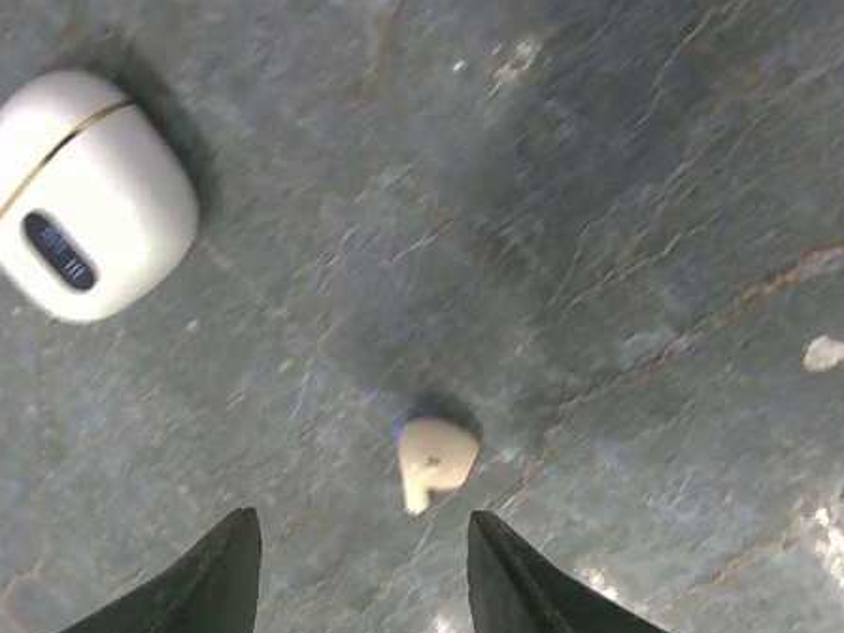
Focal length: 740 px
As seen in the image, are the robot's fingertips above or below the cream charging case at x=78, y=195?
below
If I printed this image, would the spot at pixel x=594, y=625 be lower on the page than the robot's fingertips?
yes
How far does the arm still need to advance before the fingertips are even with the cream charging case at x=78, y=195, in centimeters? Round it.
4
